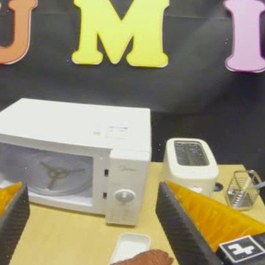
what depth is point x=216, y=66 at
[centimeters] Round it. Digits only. 87
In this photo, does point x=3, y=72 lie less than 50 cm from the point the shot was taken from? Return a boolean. false
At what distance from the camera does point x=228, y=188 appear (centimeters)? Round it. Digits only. 76
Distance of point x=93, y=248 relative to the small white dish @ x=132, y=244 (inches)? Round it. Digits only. 4
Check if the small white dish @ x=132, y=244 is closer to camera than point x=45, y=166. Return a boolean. true
